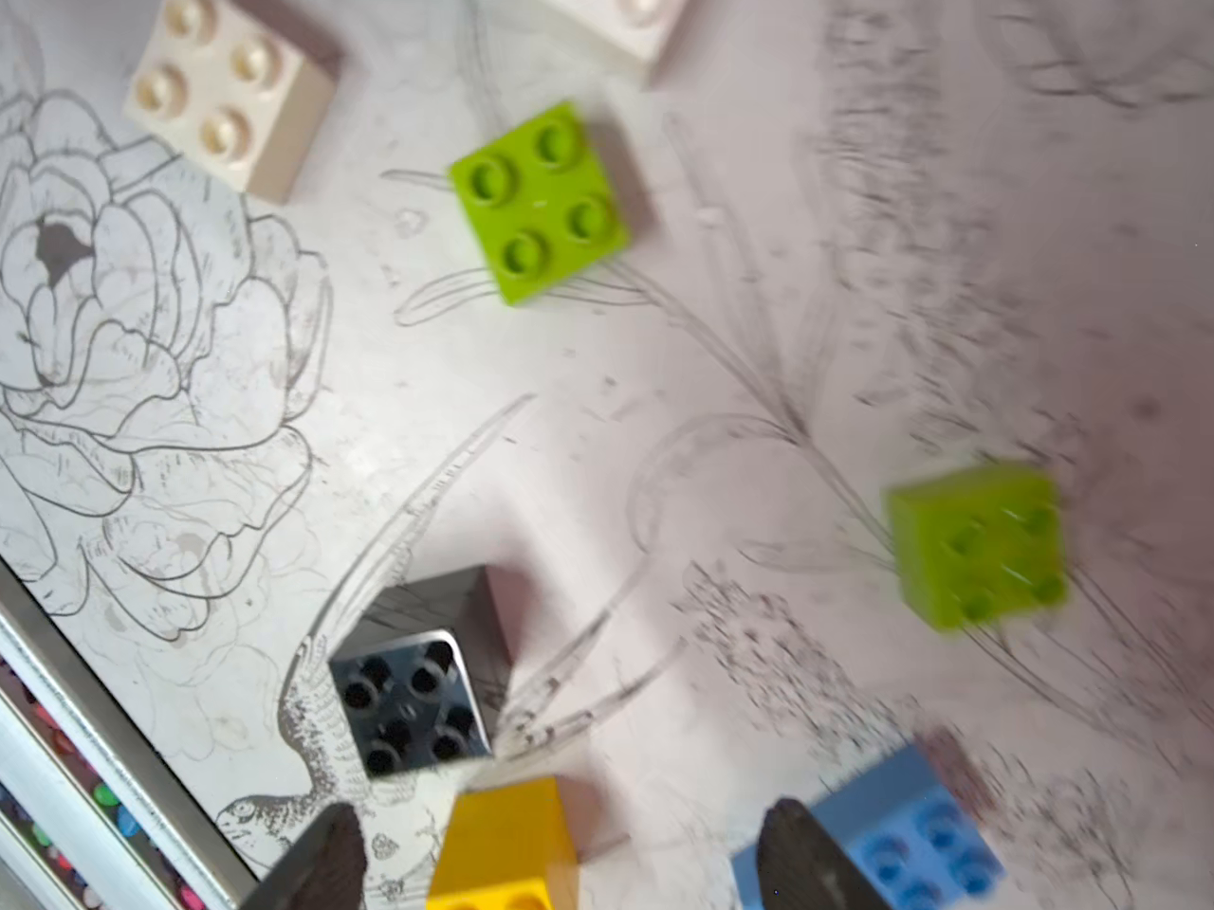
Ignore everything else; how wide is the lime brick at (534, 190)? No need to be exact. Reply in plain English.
The width across the lime brick at (534, 190) works out to 3 centimetres.
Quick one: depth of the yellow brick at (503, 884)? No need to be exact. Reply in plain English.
The estimated depth of the yellow brick at (503, 884) from the camera is 16 centimetres.
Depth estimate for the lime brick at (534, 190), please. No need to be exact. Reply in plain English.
The lime brick at (534, 190) is at a depth of 14 centimetres.
